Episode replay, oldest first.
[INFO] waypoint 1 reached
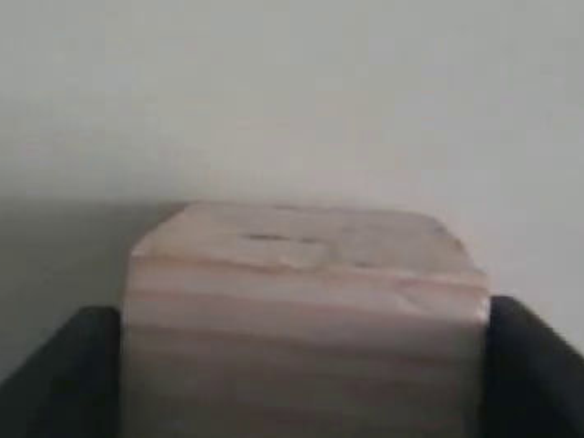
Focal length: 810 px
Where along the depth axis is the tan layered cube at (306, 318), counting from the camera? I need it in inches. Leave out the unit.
4.3

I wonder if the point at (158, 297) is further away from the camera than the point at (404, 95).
no

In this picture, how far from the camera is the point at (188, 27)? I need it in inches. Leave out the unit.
6.0

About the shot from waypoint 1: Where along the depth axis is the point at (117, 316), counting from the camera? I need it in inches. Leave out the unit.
4.6

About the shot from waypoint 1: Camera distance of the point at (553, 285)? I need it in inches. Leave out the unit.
6.2

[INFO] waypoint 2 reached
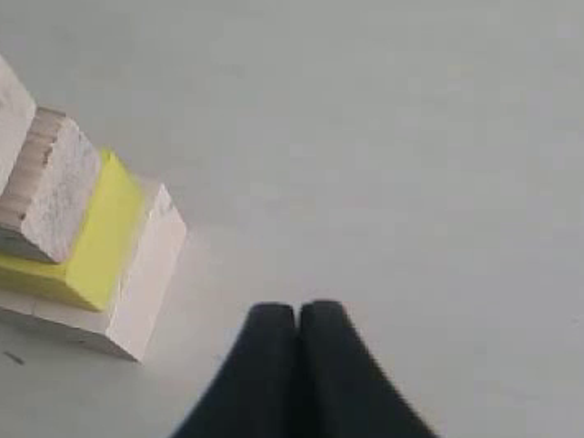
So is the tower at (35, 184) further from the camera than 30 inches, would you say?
no

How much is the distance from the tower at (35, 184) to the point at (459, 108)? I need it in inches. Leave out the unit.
11.5

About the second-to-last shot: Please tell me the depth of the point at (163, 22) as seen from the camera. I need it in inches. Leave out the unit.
6.0

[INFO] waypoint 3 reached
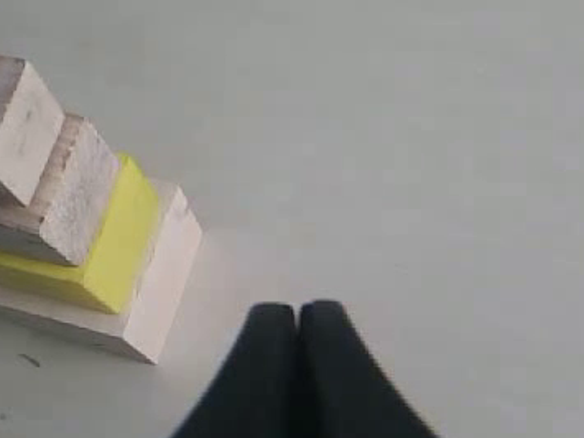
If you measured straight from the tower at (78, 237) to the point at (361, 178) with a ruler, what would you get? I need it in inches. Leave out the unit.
8.3

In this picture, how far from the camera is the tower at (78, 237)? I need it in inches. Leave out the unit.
13.1

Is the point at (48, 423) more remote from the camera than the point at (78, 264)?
yes

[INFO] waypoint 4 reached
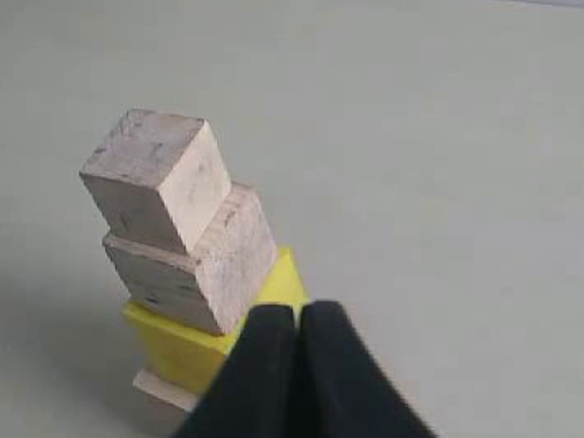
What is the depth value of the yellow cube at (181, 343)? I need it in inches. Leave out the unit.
14.8

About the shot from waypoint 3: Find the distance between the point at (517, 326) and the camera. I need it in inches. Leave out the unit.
18.1

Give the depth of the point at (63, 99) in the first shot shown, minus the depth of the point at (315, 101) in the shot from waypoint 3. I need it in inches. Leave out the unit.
-14.1

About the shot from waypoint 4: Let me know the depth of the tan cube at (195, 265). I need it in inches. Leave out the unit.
12.9

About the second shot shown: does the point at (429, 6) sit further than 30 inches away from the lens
no

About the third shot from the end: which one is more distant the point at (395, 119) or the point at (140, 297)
point at (395, 119)

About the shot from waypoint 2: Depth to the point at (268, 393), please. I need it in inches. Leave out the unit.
3.6

